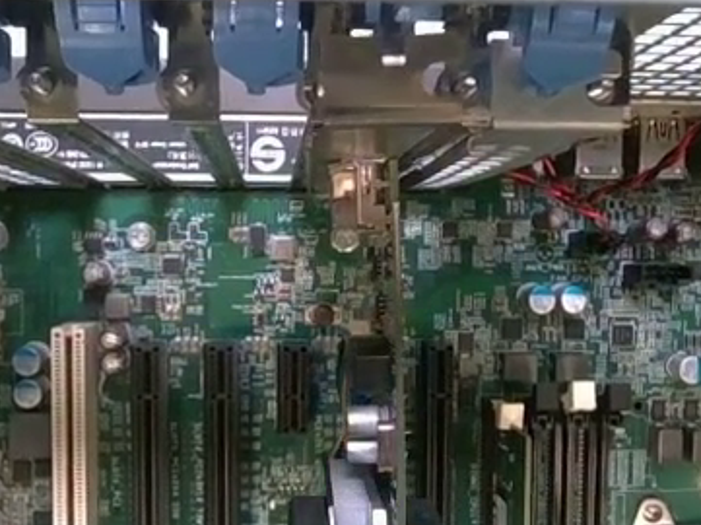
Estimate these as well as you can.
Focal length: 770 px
### Could you work out the distance between point (531, 350) and the green motherboard @ (696, 319)?
[A] 18 mm [B] 26 mm [C] 51 mm [D] 36 mm
C

### Work out how far point (24, 261) is from the camera's viewpoint.
[A] 326 mm [B] 213 mm
B

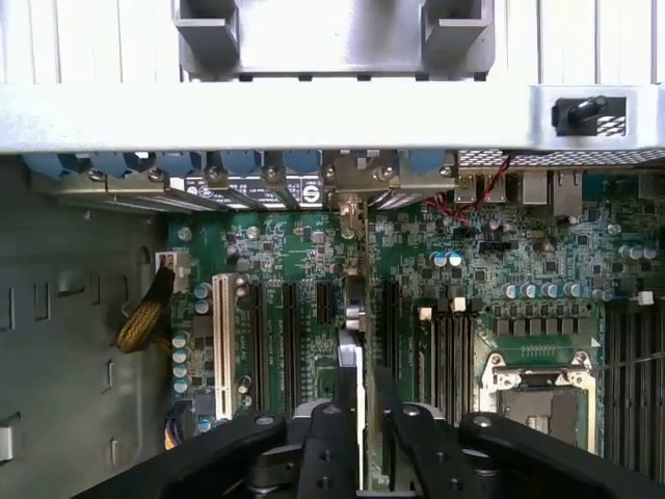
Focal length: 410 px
### Could you work out the distance between the motherboard @ (269, 260) and point (648, 357)?
[A] 249 mm [B] 525 mm [C] 119 mm
A

### Work out how far point (90, 212) is from the camera's viewpoint.
[A] 96 mm [B] 180 mm [C] 51 mm
B

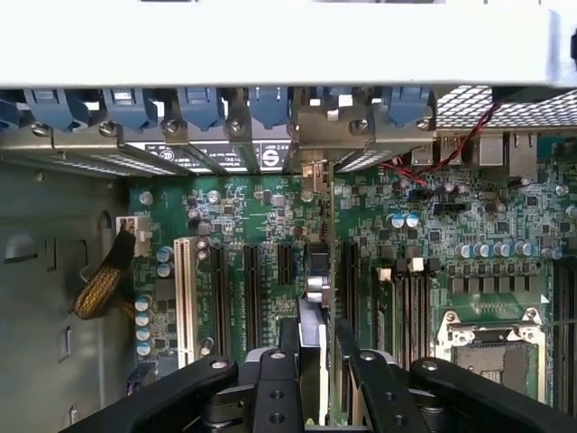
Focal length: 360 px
### Could you work out the distance between the motherboard @ (424, 225) and point (27, 16)?
[A] 349 mm [B] 216 mm
B

### Work out how far the motherboard @ (424, 225) is from the camera's viewpoint.
[A] 229 mm [B] 494 mm [C] 2306 mm [D] 1067 mm
A

